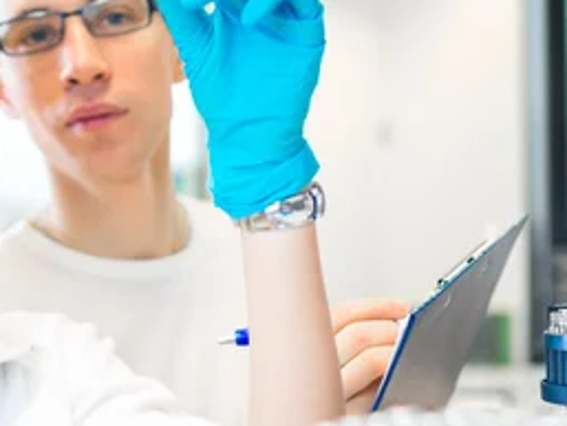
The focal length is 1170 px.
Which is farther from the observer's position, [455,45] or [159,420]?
[455,45]

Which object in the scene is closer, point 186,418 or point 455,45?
point 186,418

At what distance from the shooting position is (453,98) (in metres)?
4.89

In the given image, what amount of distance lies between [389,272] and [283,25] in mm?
3991

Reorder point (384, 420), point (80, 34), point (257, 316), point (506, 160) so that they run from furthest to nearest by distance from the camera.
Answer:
point (506, 160) → point (80, 34) → point (257, 316) → point (384, 420)

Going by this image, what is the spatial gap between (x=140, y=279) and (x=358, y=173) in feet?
11.1

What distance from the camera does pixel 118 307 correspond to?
5.20ft

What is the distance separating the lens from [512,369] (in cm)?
454

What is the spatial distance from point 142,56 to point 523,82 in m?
3.48

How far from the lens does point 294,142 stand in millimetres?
1046

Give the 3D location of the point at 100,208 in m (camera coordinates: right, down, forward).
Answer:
(-0.25, -0.01, 1.62)

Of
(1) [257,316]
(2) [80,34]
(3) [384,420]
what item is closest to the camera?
(3) [384,420]

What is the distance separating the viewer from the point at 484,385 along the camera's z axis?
3916 millimetres

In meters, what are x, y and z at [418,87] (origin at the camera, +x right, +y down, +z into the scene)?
(0.56, -0.53, 4.92)

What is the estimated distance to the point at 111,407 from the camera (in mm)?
1141

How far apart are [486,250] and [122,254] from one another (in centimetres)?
73

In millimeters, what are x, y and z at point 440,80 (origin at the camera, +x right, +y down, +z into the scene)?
(651, -553, 4899)

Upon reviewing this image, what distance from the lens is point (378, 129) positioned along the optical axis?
4.97 meters

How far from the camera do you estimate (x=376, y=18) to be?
16.4ft

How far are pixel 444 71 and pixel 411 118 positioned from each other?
0.77 ft

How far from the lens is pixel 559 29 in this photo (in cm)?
485

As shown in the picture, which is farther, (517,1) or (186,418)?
(517,1)

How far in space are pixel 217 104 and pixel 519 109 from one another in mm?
3927
